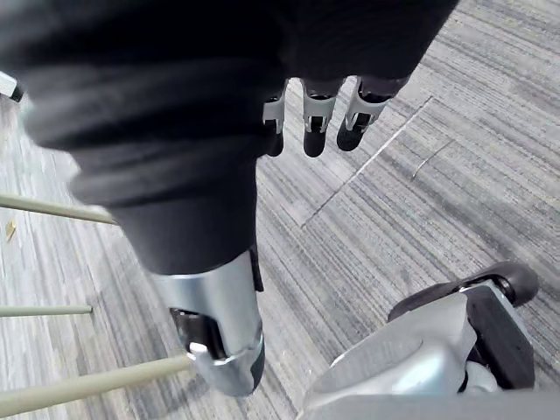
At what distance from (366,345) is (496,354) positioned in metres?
0.057

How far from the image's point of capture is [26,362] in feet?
3.179

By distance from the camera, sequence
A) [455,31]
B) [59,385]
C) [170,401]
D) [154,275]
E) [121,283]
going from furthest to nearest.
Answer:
1. [121,283]
2. [170,401]
3. [455,31]
4. [59,385]
5. [154,275]

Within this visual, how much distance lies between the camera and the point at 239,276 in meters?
0.066

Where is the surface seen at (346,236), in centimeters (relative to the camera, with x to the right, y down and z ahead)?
(13.0, 2.9, 46.5)

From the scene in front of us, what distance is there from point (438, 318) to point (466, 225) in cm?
34.2

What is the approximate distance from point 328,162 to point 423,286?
0.266 m

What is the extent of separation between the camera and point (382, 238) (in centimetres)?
43.5

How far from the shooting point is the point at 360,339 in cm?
42.5

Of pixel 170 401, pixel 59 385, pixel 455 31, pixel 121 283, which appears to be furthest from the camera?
pixel 121 283

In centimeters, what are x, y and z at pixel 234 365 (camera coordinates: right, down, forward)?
(-1.1, 4.0, 7.4)

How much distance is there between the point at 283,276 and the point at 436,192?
0.294 m

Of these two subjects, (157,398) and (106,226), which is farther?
(106,226)

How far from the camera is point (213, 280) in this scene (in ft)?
0.205

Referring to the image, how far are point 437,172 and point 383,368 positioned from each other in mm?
403

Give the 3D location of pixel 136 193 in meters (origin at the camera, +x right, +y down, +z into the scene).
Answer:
(-0.026, -0.005, 0.050)

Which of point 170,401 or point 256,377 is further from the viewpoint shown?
point 170,401

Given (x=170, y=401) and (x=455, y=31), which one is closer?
(x=455, y=31)

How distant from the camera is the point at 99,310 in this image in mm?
798

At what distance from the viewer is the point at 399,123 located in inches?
17.97

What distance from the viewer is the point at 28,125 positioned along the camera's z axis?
0.048 metres

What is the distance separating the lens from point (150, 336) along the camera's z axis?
2.176 ft

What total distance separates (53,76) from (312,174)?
0.496m
